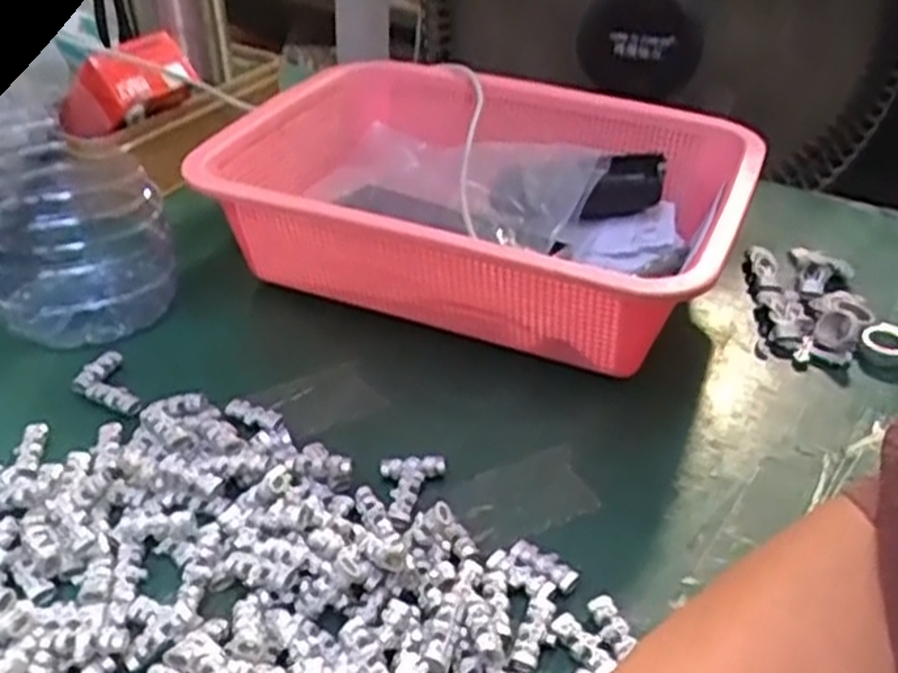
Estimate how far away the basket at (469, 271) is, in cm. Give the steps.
Edge pixels: (201, 143), (722, 272)
Physical size ≈ 32.8 cm
Size in the image = sqrt((722 - 201)^2 + (272 - 143)^2) = 537 px
Focal length ≈ 890 px
Distance from the camera = focal length * physical size / size in the image = 890 * 32.8 / 537 = 54.4 cm
